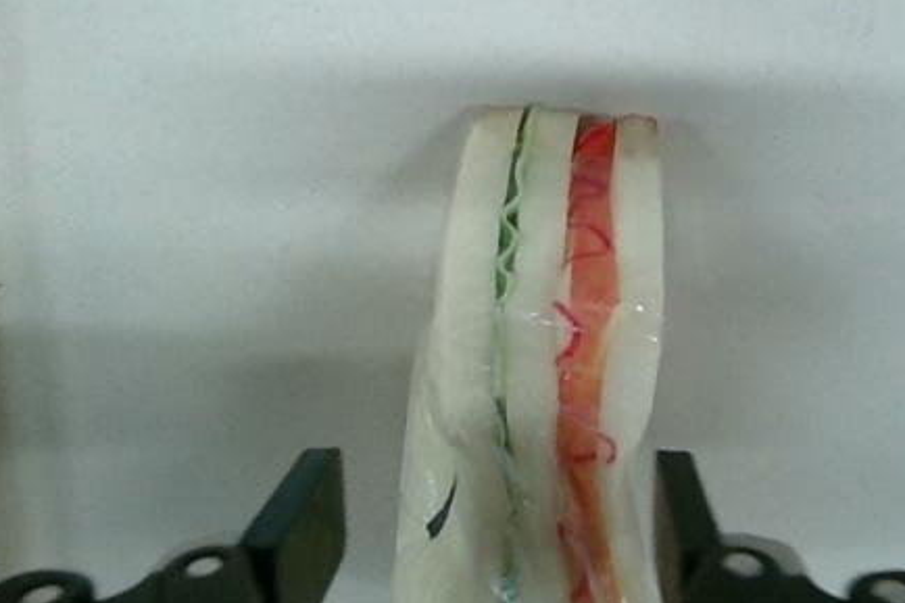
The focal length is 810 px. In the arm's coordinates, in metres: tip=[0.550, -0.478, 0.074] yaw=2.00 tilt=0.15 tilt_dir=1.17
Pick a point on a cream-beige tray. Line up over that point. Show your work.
Cream-beige tray: at (182, 130)
Spot straight below the gripper: (501, 472)
Offset right in the picture: about -0.076 m
Offset up in the picture: about 0.064 m
Picture right, in the arm's axes = (cos(yaw), sin(yaw)) = (cos(2.00), sin(2.00)) = (-0.416, 0.909)
Picture up, in the arm's axes = (-sin(yaw), cos(yaw)) = (-0.909, -0.416)
Move = offset right * picture right + offset up * picture up = -0.076 * (-0.416, 0.909) + 0.064 * (-0.909, -0.416) = (-0.027, -0.096) m
Goal = tip + move = (0.550, -0.478) + (-0.027, -0.096) = (0.523, -0.574) m
Length of the move = sqrt((-0.027)^2 + (-0.096)^2) = 0.100 m
Lined up before the move (within 0.02 m)? 0.100 >= 0.02, so no
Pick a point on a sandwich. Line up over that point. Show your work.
Sandwich: at (541, 339)
Spot straight below the gripper: (501, 472)
Offset right in the picture: about 0.009 m
Offset up in the picture: about 0.027 m
Picture right, in the arm's axes = (cos(yaw), sin(yaw)) = (cos(2.00), sin(2.00)) = (-0.416, 0.909)
Picture up, in the arm's axes = (-sin(yaw), cos(yaw)) = (-0.909, -0.416)
Move = offset right * picture right + offset up * picture up = 0.009 * (-0.416, 0.909) + 0.027 * (-0.909, -0.416) = (-0.028, -0.003) m
Goal = tip + move = (0.550, -0.478) + (-0.028, -0.003) = (0.522, -0.481) m
Length of the move = sqrt((-0.028)^2 + (-0.003)^2) = 0.028 m
Lined up before the move (within 0.02 m)? 0.028 >= 0.02, so no
